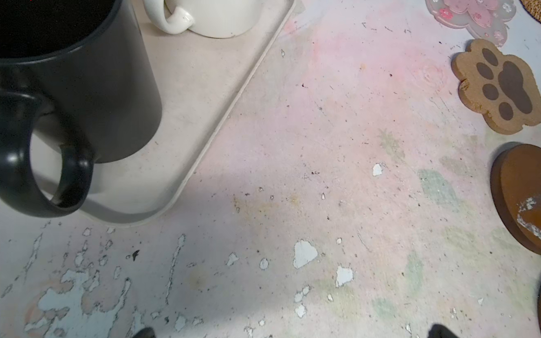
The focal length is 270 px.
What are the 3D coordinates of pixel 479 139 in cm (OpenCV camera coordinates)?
(22.7, -3.0, 28.0)

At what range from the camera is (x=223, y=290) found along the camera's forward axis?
0.625ft

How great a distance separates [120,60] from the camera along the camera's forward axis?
138 mm

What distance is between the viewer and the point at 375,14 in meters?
0.302

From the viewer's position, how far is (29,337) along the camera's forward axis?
16.6 cm

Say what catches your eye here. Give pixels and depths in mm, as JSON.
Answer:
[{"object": "cream tray", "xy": [206, 90], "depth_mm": 231}]

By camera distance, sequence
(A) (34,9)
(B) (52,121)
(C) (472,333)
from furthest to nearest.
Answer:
(C) (472,333) → (A) (34,9) → (B) (52,121)

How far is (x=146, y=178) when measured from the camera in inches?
7.95

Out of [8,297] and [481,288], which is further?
[481,288]

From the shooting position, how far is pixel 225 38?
24.9 centimetres

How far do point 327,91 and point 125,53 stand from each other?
0.562ft

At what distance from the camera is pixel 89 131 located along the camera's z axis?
0.529ft

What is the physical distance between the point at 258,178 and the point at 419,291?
15.8cm

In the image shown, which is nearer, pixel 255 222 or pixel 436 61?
pixel 255 222

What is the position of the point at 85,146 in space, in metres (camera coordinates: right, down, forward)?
(-0.109, -0.012, 0.174)

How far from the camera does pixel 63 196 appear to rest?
0.166 meters

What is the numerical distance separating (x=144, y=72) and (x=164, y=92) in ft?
0.192

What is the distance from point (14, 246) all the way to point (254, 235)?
146 mm
